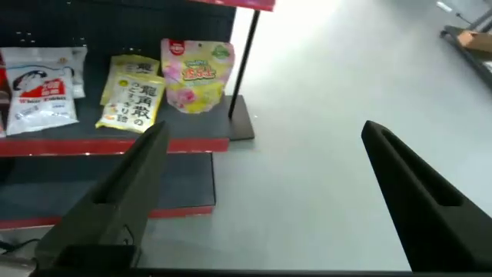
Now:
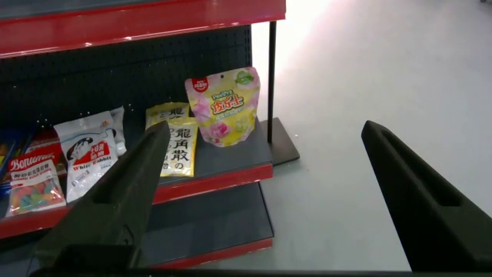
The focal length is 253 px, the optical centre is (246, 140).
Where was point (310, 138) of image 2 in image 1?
[268, 121]
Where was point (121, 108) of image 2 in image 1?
[85, 48]
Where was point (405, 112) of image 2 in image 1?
[355, 117]
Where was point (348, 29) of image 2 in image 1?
[327, 27]
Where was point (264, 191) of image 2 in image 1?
[215, 162]
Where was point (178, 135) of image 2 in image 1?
[143, 91]
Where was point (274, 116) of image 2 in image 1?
[240, 93]
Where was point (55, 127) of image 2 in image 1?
[2, 50]
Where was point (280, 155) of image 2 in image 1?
[238, 131]
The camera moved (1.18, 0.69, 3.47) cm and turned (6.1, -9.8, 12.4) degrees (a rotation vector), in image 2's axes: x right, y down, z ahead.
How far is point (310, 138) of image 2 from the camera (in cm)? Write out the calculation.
Same point in image 1: (268, 121)
Lens distortion: small
Corrected for the turn = (268, 121) rotated by (-6.1, 9.8, -12.4) degrees = (310, 139)
Shift in y = 139 - 138 = 1 px, too small to triangulate
Depth by eye ~ 135.3 cm
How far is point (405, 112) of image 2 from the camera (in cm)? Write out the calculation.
Same point in image 1: (355, 117)
Lens distortion: small
Corrected for the turn = (355, 117) rotated by (-6.1, 9.8, -12.4) degrees = (404, 113)
Shift in x = 404 - 405 = -1 px, too small to triangulate
Depth by eye ~ 151.5 cm
